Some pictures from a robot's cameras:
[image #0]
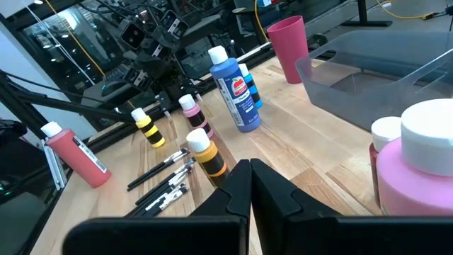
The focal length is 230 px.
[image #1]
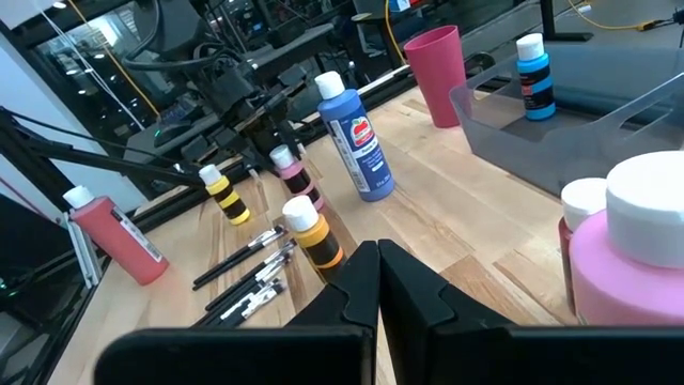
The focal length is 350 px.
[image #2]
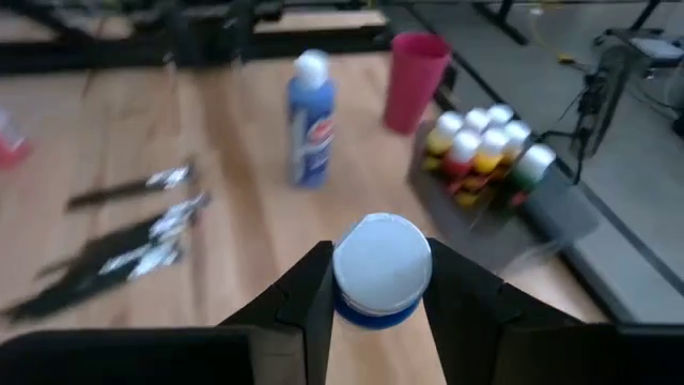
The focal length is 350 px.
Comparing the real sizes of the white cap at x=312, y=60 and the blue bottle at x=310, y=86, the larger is the blue bottle.
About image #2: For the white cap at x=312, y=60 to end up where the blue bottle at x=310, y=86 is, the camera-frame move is 0.3 cm to the left, 2.3 cm down and 0.5 cm forward.
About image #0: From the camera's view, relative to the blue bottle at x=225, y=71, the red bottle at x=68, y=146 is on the left.
